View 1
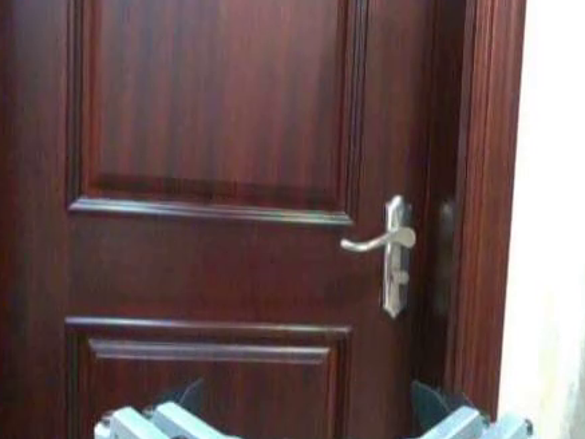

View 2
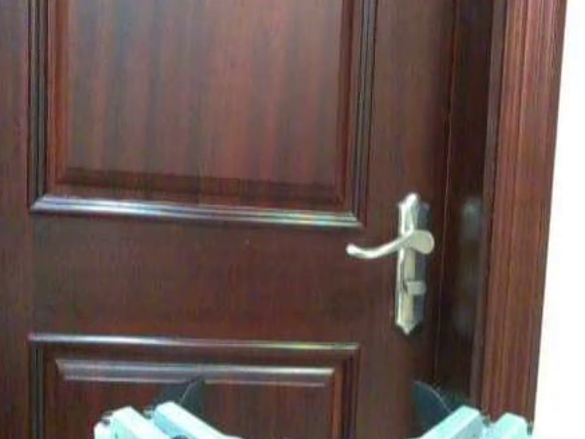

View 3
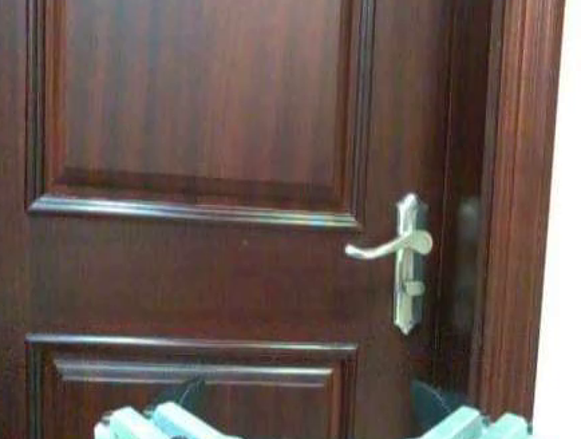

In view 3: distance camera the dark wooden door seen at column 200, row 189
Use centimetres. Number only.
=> 62.8
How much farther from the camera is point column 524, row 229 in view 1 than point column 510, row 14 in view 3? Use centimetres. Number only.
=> 13.5
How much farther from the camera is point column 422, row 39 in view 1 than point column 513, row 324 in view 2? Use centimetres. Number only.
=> 20.5
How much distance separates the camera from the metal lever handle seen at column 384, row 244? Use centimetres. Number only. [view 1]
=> 74.4
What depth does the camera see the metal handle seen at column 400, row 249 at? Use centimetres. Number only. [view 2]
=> 61.0
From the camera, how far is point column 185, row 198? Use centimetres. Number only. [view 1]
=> 72.8
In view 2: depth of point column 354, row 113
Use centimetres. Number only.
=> 64.0
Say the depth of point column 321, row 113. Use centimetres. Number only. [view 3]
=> 63.7
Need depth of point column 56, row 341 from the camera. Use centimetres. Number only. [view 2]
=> 62.2
